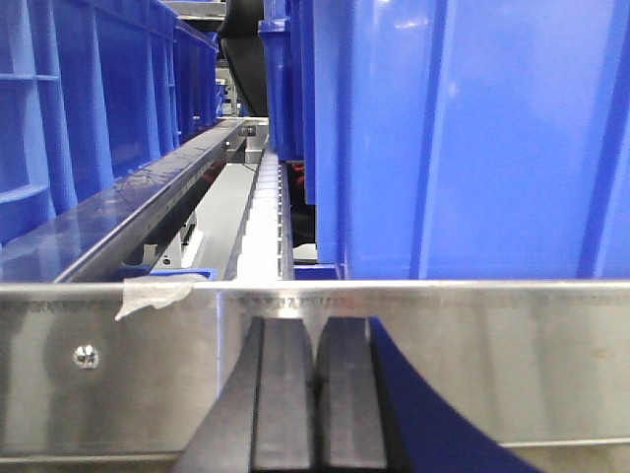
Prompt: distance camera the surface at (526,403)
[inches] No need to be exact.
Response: 8 inches

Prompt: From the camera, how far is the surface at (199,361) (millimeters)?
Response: 188 millimeters

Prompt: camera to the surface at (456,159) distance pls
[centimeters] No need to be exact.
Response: 20 centimeters

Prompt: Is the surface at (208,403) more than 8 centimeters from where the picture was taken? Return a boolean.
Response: True

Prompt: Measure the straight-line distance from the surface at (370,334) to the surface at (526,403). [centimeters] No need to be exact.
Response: 13 centimeters

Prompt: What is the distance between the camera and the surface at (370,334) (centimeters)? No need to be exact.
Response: 10 centimeters

